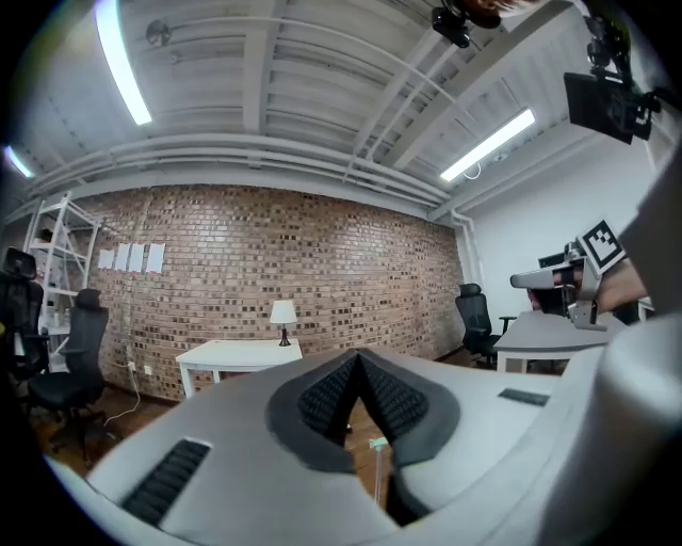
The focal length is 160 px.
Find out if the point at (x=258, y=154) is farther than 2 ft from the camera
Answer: yes
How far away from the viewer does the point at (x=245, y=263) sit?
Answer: 4.4 ft
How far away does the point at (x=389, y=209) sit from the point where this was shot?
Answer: 7.1 ft
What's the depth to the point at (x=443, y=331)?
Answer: 7.2 ft
